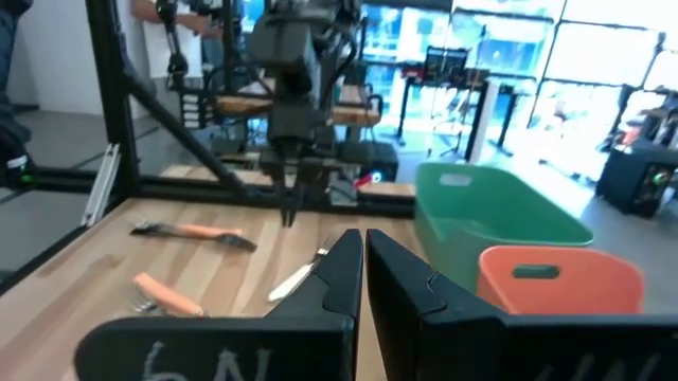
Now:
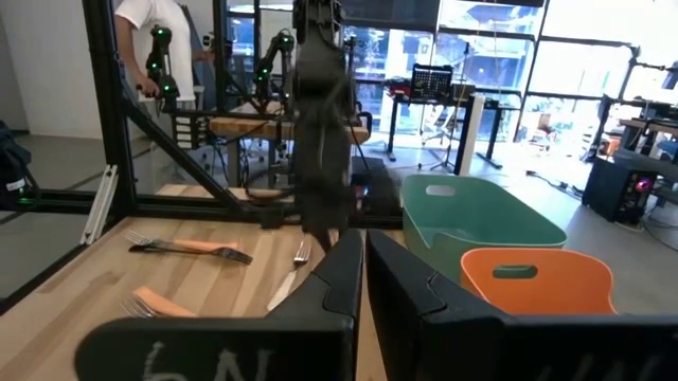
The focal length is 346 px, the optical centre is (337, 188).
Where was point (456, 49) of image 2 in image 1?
[471, 31]
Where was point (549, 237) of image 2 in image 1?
[573, 235]
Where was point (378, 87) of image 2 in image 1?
[390, 69]
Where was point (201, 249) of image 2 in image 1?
[205, 234]
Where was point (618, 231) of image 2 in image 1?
[631, 224]
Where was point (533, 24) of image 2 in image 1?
[553, 7]
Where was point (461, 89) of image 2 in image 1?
[475, 73]
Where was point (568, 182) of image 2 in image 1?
[581, 172]
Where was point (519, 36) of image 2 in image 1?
[538, 19]
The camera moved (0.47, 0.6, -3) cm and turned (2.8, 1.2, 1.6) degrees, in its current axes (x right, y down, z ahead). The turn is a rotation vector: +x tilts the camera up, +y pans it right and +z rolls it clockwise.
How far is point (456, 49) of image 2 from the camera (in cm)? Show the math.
In image 1: (471, 31)
Lens distortion: small
Corrected for the turn = (471, 31) rotated by (-2.8, -1.2, -1.6) degrees = (456, 49)
Parallax in x = 456 - 456 = 0 px, too small to triangulate
Estimated depth ~ 426.6 cm
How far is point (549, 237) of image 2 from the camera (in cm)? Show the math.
In image 1: (573, 235)
Lens distortion: small
Corrected for the turn = (573, 235) rotated by (-2.8, -1.2, -1.6) degrees = (566, 245)
Parallax in x = 566 - 549 = 17 px
Pixels from centre = 566 - 337 = 229 px
Depth = (focal length * move right - pixels from centre * move ahead) / parallax = (346 * 0.47 - 229 * (-3)) / 17 = (162.62 - (-687)) / 17 = 849.62 / 17 = 50.0 cm
